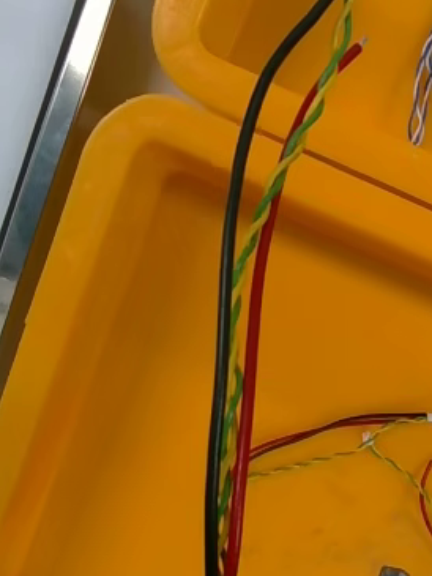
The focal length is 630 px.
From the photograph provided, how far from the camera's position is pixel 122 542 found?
0.303 meters

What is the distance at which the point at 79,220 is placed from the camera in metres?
0.222

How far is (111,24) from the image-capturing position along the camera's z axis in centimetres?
28.2

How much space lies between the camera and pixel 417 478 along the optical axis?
0.288 metres

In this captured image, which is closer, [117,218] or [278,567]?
[117,218]

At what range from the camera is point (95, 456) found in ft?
0.982

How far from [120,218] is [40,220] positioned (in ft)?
0.148

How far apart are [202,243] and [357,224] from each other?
0.087 metres

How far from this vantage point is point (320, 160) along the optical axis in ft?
0.717

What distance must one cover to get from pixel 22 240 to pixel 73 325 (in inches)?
2.17

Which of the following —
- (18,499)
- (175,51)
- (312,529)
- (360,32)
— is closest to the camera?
(175,51)

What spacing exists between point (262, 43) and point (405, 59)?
0.060m

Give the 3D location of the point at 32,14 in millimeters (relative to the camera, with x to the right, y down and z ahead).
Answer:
(-78, -115, 280)

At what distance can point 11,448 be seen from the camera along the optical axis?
0.768 feet

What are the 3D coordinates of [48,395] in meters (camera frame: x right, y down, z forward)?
(-0.063, 0.041, 0.232)

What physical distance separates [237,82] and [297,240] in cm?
8.7

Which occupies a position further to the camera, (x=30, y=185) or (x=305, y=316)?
(x=305, y=316)

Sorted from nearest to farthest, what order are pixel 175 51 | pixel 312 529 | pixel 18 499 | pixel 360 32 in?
1. pixel 175 51
2. pixel 18 499
3. pixel 360 32
4. pixel 312 529

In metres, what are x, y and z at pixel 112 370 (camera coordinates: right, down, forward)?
(-0.049, 0.039, 0.295)

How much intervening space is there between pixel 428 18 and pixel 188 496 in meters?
0.238

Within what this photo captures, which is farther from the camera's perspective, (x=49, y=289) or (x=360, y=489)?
(x=360, y=489)

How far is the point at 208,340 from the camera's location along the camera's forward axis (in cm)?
29.0

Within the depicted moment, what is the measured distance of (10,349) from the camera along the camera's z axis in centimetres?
29.5
